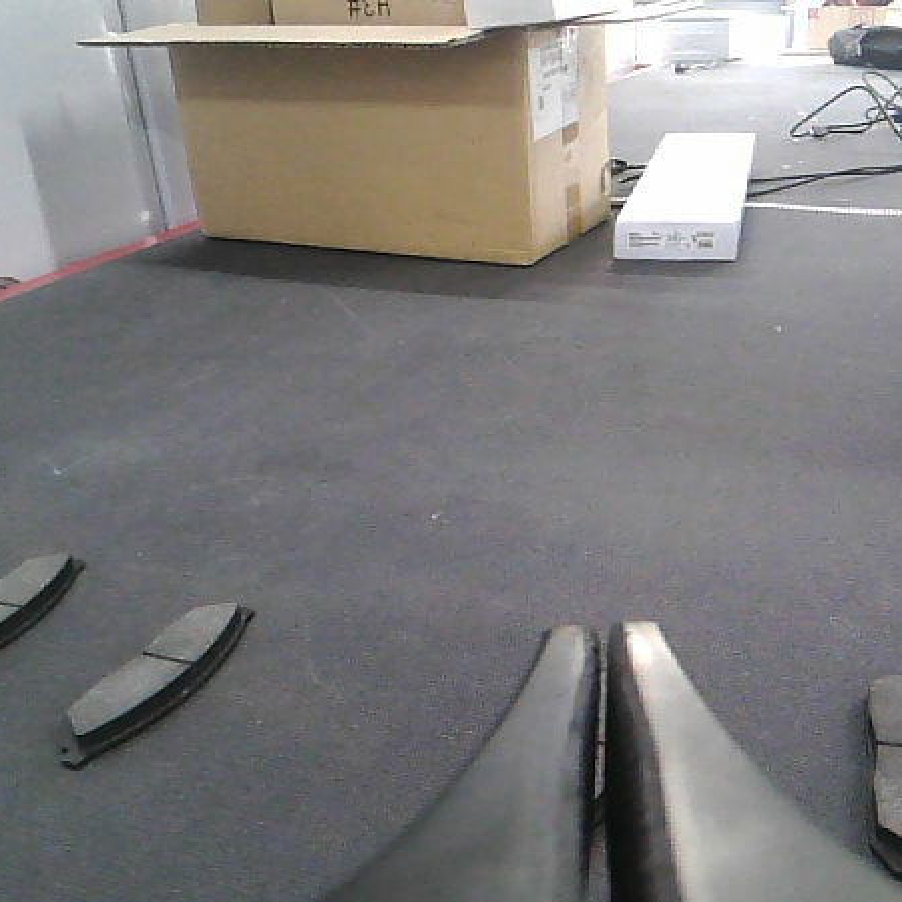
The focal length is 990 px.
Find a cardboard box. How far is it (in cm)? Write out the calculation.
Location: (436, 141)
Edges: (185, 143), (605, 146)
Size in the image = sqrt((605 - 185)**2 + (146 - 143)**2) = 420 px
Physical size ~ 50.2 cm
Distance from the camera = focal length * physical size / size in the image = 990 * 50.2 / 420 = 118.3 cm
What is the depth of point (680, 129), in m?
2.01
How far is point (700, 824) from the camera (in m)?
0.08
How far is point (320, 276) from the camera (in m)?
1.10
